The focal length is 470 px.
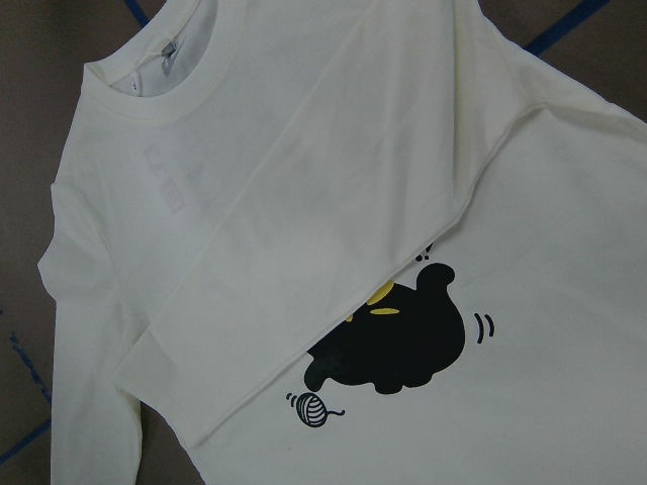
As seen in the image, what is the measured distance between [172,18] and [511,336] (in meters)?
0.38

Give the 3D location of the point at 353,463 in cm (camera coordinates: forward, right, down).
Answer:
(40.2, 2.5, 19.2)

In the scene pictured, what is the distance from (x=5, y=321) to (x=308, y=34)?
508mm

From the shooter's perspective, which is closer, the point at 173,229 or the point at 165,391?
the point at 173,229

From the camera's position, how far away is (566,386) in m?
0.32

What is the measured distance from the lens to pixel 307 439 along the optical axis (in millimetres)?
418

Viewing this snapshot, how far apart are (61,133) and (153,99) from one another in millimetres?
129

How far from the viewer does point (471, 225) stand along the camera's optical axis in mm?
327

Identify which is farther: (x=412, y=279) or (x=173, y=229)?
(x=173, y=229)

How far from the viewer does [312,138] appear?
1.209 ft

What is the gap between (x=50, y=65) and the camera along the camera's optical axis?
470mm

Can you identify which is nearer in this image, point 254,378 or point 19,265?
point 254,378

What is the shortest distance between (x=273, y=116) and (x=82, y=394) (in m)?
0.39

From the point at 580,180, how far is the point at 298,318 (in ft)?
0.78

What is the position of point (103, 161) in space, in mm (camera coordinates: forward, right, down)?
(462, -219, -79)

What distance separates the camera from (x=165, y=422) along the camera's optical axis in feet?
1.61

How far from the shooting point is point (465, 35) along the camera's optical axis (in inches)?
12.23

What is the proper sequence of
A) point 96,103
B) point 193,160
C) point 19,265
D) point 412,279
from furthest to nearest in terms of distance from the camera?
point 19,265
point 96,103
point 193,160
point 412,279

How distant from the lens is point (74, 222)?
1.617 ft

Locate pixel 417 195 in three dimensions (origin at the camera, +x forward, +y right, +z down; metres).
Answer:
(0.339, 0.067, -0.033)

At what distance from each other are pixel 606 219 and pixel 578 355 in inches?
3.66

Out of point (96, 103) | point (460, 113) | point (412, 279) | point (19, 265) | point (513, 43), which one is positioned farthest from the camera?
point (19, 265)

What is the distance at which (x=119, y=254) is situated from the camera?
0.47 meters
